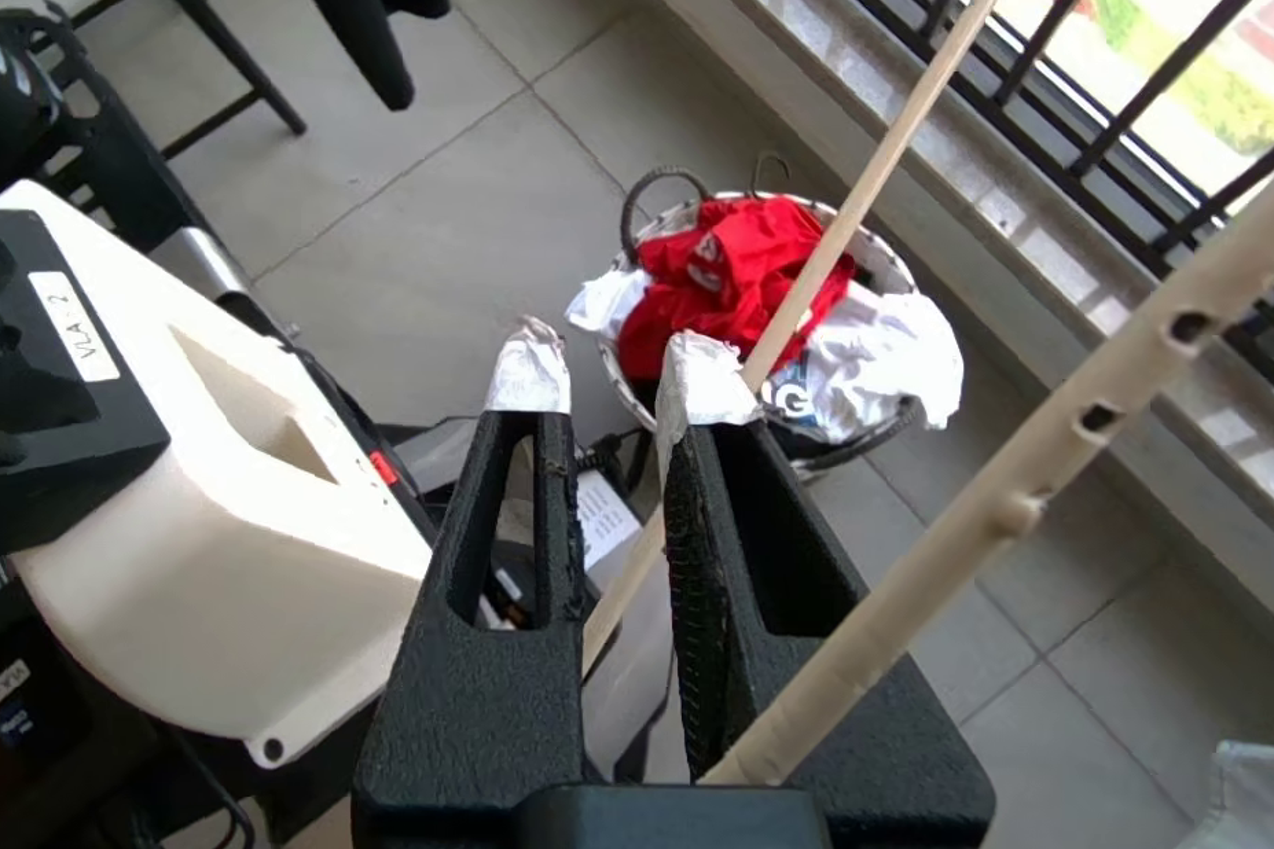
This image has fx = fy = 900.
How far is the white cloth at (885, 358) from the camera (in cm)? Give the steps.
Actual span: about 15.8 cm
Opposite edges: (807, 369), (957, 348)
Span in pixels = sqrt((957 - 807)^2 + (369 - 348)^2) = 151 px
Depth = focal length * actual span / span in pixels = 900 * 15.8 / 151 = 94.2 cm
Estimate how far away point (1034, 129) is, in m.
1.060
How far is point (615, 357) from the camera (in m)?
1.069
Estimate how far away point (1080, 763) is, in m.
1.160
